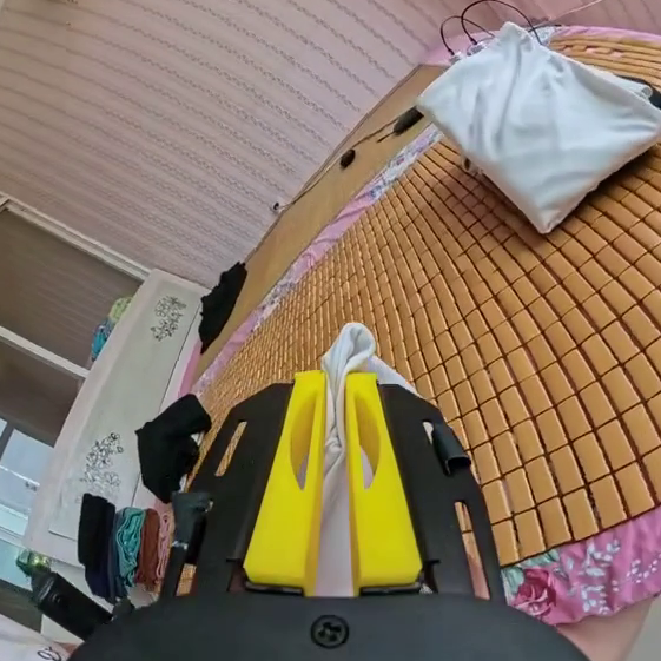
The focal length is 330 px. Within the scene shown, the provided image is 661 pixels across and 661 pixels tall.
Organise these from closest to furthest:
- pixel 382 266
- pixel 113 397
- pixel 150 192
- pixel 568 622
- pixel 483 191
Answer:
pixel 568 622
pixel 483 191
pixel 382 266
pixel 113 397
pixel 150 192

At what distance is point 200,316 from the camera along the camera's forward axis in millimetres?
2143

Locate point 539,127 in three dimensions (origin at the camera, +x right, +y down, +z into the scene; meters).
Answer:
(0.266, -0.270, 0.336)

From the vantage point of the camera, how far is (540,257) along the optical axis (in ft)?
1.181

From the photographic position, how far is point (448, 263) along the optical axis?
19.69 inches

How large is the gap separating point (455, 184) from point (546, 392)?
1.527 feet

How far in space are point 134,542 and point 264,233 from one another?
184.6 cm

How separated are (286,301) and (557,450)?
0.914 meters

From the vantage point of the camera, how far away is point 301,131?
65.38 inches

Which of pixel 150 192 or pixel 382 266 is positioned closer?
pixel 382 266

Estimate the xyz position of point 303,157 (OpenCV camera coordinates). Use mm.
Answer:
(-154, -997, 1767)

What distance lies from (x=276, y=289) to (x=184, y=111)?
127.0 centimetres

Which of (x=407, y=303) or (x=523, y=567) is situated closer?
(x=523, y=567)

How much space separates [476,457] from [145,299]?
2.196 meters

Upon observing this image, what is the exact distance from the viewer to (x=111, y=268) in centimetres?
206.3

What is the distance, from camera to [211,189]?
1.870 m

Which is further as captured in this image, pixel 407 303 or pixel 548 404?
pixel 407 303

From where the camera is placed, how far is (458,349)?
40.0cm

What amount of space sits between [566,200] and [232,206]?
1.960 m

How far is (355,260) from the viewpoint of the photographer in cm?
78.7

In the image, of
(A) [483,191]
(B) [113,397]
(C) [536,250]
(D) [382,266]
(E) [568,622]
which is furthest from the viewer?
(B) [113,397]

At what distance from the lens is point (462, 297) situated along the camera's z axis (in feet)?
1.439

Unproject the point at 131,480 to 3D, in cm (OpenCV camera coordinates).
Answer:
(-95.8, 68.7, 129.2)
